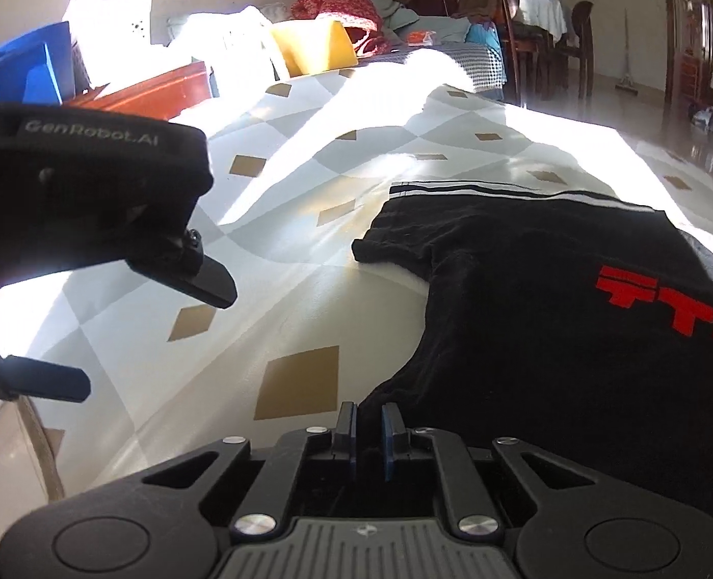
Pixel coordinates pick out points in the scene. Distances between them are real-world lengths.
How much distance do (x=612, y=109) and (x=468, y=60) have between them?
2102mm

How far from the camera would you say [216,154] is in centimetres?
47.2

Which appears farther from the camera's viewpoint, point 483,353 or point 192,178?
point 483,353

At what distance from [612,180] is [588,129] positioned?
0.292 meters

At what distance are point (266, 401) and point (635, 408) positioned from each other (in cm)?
18.3

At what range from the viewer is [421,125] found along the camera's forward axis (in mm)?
635

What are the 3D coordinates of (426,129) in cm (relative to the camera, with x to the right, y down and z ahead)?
(12.1, -28.4, 62.0)

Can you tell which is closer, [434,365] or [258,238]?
[434,365]

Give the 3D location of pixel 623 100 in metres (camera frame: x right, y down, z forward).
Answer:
(2.655, -2.005, 2.782)

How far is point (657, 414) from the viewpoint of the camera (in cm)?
12.8

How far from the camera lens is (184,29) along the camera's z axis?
2.734 ft

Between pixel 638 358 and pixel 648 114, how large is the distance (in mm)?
3888

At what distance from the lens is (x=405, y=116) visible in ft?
2.146

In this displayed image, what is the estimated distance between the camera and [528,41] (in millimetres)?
1783

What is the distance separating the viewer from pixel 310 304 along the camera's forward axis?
249mm

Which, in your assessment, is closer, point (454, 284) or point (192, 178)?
point (192, 178)

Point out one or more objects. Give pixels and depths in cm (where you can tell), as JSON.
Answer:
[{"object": "yellow box", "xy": [320, 47], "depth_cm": 75.7}, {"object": "glossy tiled floor", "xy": [669, 139]}, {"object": "bed", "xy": [282, 297], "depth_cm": 27.7}, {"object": "black shirt", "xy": [567, 297], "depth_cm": 19.9}]

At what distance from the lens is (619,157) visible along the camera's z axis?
1.548 feet
